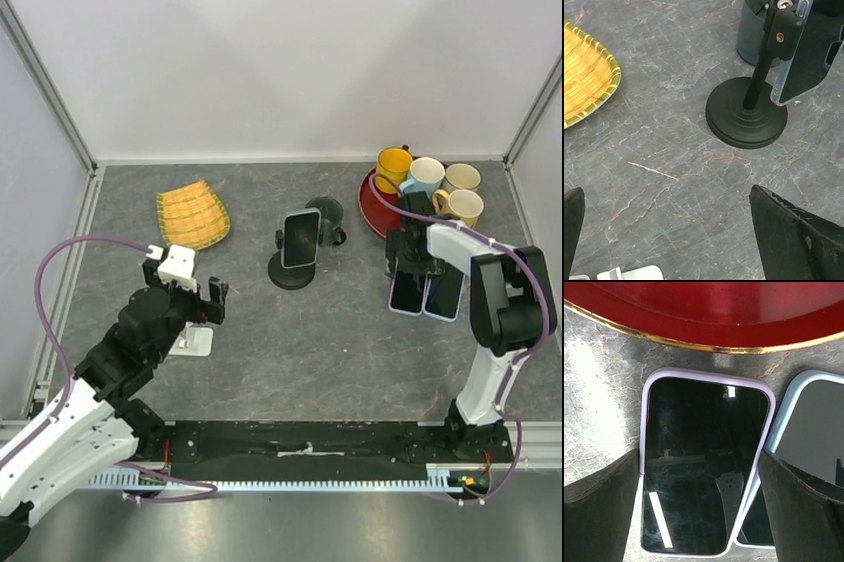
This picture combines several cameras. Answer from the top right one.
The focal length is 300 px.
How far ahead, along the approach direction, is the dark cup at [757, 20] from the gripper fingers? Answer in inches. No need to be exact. Approximately 12 in
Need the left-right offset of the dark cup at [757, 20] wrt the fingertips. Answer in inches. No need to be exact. Right: 5 in
